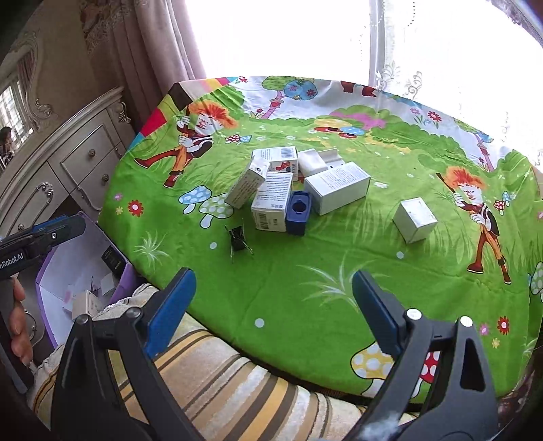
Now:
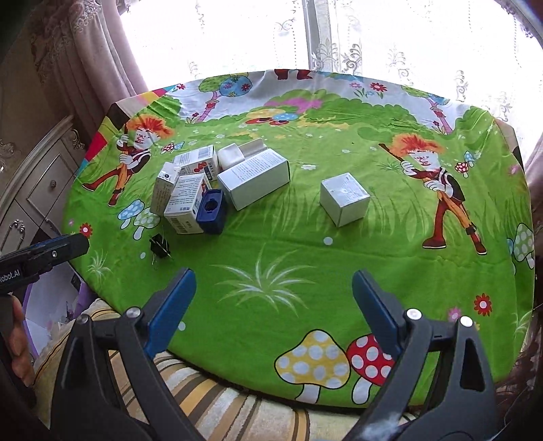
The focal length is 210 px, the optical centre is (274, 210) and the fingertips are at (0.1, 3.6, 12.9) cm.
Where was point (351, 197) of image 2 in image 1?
[424, 220]
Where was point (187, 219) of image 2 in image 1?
[276, 217]
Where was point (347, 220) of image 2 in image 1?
[415, 239]
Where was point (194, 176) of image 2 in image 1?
[282, 175]
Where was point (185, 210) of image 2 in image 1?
[278, 208]
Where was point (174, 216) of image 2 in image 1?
[263, 211]
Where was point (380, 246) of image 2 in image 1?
[437, 265]
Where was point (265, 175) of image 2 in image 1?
[351, 187]
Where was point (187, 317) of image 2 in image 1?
[267, 314]
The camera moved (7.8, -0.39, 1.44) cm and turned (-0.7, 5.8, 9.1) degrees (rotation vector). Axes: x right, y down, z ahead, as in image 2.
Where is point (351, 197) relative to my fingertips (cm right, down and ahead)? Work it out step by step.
In image 1: (424, 220)
Lens distortion: too large to triangulate
Estimated depth ≈ 20.7 cm
Right of the camera ≈ 8.0 cm
Down from the camera ≈ -1.4 cm
Offset = (right, down, depth) - fingertips = (8.0, -1.4, 20.7) - (0.1, 3.6, 12.9) = (7.9, -5.0, 7.8) cm
Between the fingers? no
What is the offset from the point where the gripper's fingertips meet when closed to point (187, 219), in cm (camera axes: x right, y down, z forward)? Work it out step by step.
In image 1: (276, 217)
Lens distortion: too large to triangulate
Estimated depth ≈ 22.3 cm
Right of the camera ≈ -9.9 cm
Down from the camera ≈ 1.1 cm
Offset = (right, down, depth) - fingertips = (-9.9, 1.1, 22.3) - (0.1, 3.6, 12.9) = (-10.0, -2.5, 9.4) cm
Between the fingers? no
